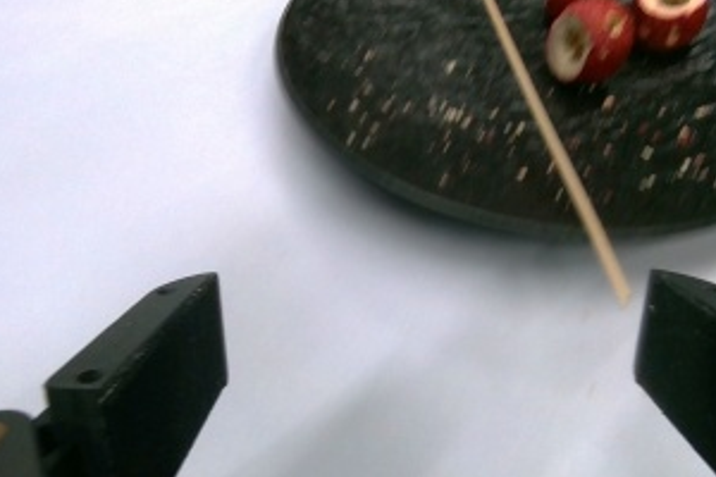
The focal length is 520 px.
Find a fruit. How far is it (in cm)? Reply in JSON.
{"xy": [590, 39], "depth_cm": 18.6}
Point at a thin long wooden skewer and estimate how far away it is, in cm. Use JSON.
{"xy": [564, 168], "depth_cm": 17.4}
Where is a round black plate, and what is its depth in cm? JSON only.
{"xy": [695, 134], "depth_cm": 18.4}
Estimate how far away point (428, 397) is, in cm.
14.2
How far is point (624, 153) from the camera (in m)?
0.18
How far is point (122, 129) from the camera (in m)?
0.20
